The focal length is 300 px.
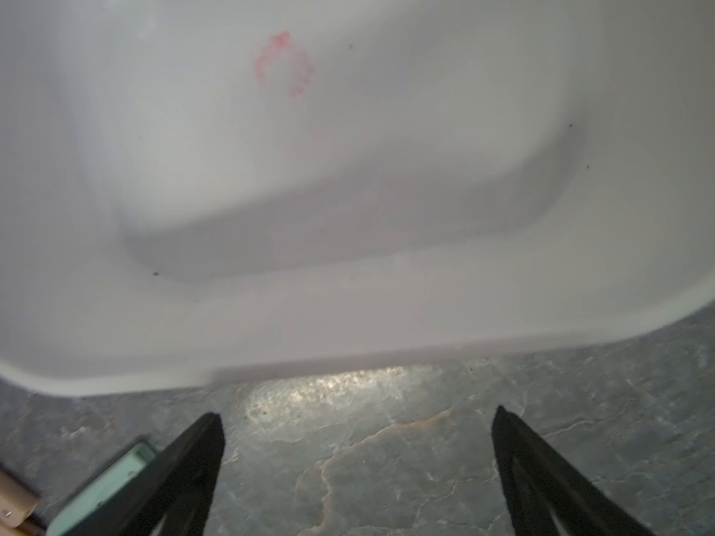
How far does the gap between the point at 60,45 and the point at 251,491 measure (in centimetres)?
23.3

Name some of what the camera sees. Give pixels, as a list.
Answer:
- white box (342, 315)

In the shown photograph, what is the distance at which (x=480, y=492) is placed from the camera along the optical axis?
0.527 feet

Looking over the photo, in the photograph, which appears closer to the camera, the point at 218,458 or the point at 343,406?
the point at 218,458

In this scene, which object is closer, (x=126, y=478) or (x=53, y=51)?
(x=53, y=51)

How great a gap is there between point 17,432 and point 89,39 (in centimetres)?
21.3

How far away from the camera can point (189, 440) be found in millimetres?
82

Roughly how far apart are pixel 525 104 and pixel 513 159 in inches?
0.81

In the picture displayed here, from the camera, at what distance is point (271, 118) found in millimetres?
134

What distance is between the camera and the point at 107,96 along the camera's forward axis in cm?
13.8

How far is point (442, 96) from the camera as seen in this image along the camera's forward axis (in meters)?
0.13

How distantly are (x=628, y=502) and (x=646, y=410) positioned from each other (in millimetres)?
48

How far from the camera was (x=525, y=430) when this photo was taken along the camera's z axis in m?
0.09

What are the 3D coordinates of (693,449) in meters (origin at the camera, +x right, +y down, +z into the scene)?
(0.159, 0.080, 0.146)

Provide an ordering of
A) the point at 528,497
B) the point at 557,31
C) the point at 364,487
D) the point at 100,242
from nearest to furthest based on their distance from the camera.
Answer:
the point at 528,497
the point at 557,31
the point at 100,242
the point at 364,487

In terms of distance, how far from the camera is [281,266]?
14.7cm

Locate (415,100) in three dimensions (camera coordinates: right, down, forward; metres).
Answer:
(0.025, -0.066, 0.127)

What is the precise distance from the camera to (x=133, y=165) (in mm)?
143
